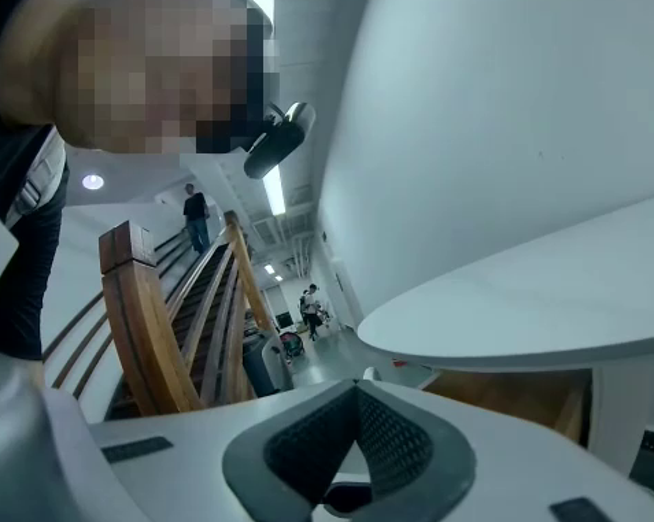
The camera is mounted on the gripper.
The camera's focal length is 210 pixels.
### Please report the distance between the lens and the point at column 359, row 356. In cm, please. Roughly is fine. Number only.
233

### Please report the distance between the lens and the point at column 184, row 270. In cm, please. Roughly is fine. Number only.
369

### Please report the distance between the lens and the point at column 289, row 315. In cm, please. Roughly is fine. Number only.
515

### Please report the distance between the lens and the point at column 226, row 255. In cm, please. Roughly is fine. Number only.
199

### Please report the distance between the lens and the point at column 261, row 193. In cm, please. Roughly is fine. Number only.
302

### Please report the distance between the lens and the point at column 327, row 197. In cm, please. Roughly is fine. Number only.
259

